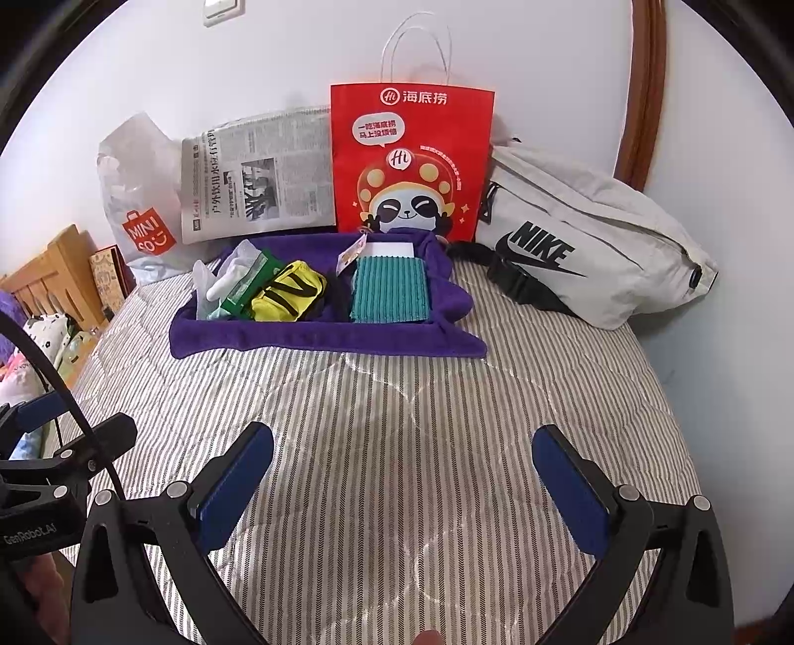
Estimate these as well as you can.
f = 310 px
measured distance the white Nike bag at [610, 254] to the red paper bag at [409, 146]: 31.3 cm
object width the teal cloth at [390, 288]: 8.7 cm
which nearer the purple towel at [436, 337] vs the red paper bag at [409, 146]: The purple towel
